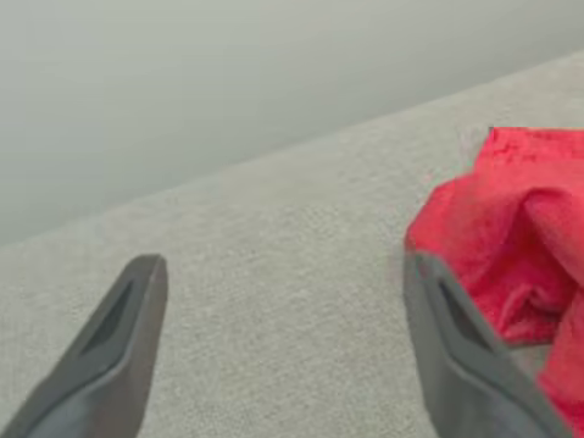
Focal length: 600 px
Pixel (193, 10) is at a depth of 0.588 m.
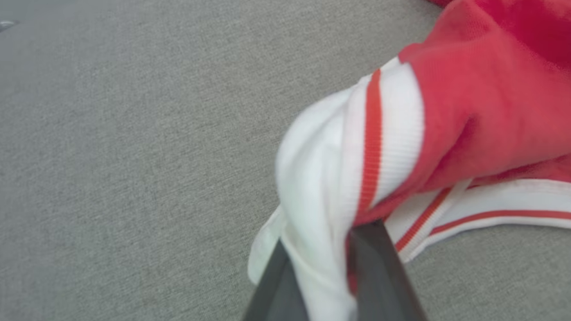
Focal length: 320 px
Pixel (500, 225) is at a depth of 0.145 m.
